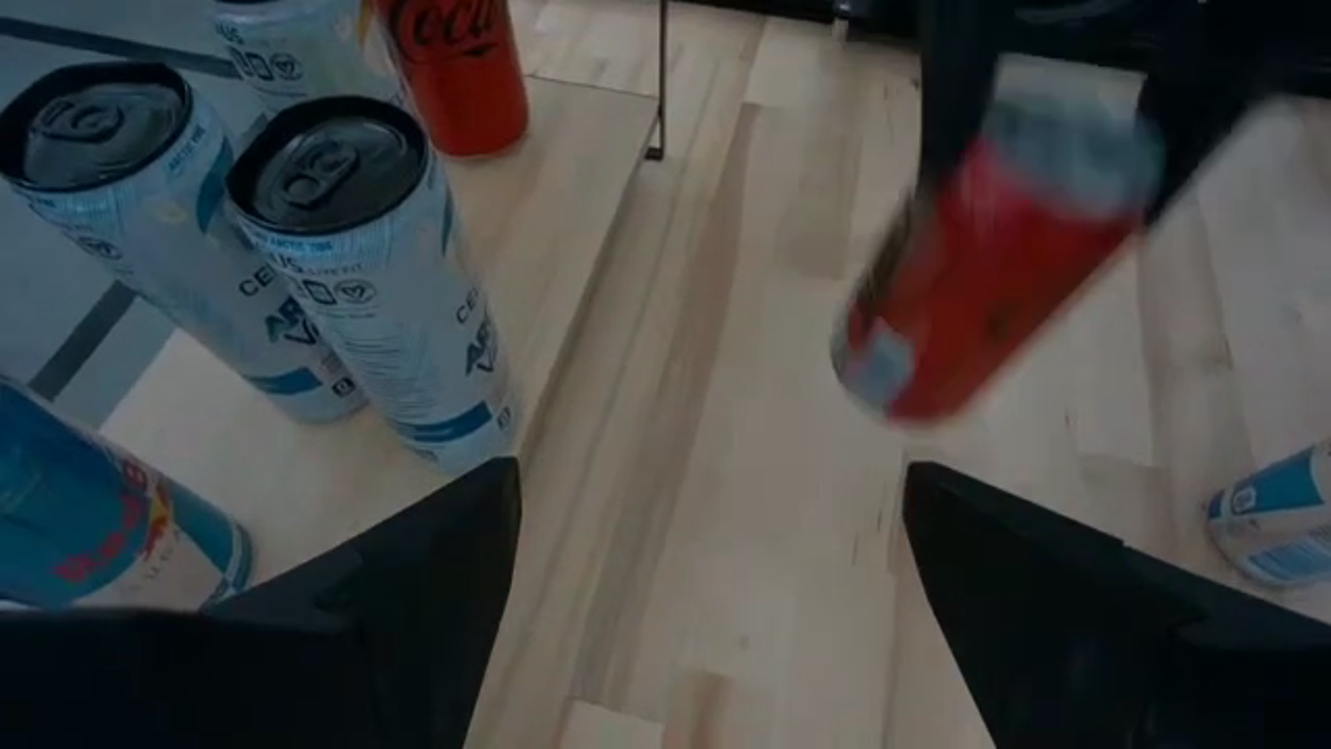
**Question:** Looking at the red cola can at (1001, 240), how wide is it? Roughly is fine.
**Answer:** 5 cm

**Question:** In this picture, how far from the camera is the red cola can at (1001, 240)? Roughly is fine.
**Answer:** 19 cm

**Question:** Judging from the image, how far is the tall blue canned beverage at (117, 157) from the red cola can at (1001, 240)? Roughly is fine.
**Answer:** 25 cm

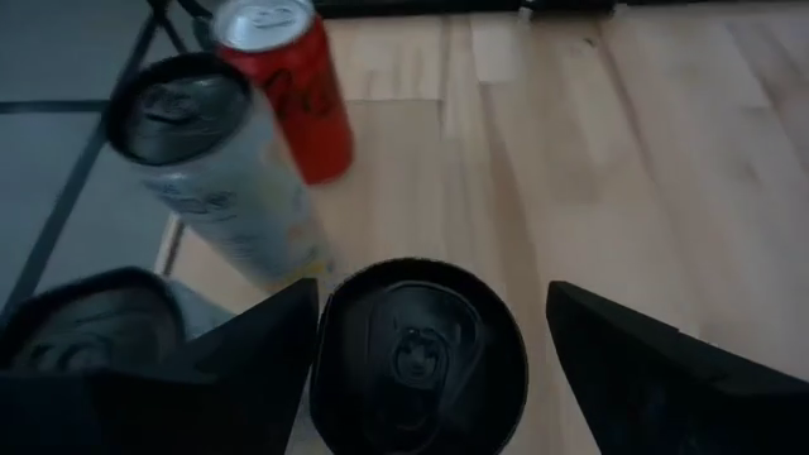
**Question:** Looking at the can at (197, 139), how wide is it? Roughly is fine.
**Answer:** 5 cm

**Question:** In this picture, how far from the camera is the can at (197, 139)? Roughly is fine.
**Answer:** 14 cm

